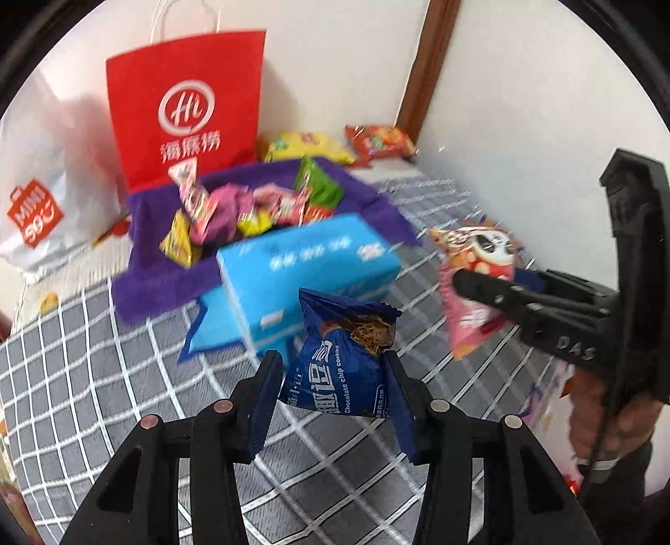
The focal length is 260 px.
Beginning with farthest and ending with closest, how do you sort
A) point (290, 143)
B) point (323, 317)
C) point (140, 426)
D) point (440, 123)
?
point (440, 123) → point (290, 143) → point (323, 317) → point (140, 426)

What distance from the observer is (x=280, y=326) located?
20.0 centimetres

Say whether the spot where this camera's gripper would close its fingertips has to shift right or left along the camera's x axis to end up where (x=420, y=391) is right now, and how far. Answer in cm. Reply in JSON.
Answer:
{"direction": "right", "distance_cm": 3.4}

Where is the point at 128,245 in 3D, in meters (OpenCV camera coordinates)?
(-0.285, -0.065, 0.281)

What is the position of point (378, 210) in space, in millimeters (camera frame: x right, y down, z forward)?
(70, -113, 343)

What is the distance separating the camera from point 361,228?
25.8 centimetres

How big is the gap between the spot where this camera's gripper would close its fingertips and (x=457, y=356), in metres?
0.094

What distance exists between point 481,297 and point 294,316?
0.450 ft

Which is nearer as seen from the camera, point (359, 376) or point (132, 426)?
point (359, 376)

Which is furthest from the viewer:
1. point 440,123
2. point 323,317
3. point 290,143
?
point 440,123

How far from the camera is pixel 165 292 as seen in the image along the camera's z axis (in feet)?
0.700

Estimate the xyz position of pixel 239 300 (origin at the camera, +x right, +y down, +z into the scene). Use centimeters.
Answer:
(-6.7, 0.7, 18.6)

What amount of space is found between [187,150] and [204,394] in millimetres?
343

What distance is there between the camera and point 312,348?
0.110m

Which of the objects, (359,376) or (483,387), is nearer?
(359,376)

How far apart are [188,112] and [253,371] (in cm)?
35.6

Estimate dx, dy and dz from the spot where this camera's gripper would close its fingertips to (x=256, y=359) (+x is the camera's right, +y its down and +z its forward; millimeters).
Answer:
(-63, 25, 85)

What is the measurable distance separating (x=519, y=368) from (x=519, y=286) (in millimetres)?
192

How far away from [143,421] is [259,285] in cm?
14.4

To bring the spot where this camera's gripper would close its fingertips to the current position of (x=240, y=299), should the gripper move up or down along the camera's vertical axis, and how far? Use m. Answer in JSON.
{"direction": "up", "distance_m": 0.029}

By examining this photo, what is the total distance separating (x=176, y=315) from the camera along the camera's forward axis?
22.7 centimetres

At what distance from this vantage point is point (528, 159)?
1.271ft

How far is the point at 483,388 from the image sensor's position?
0.723ft

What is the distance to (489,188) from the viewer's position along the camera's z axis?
20.22 inches

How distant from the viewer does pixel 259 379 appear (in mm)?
92

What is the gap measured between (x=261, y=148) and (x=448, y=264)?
42.0cm

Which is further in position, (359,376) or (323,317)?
(323,317)
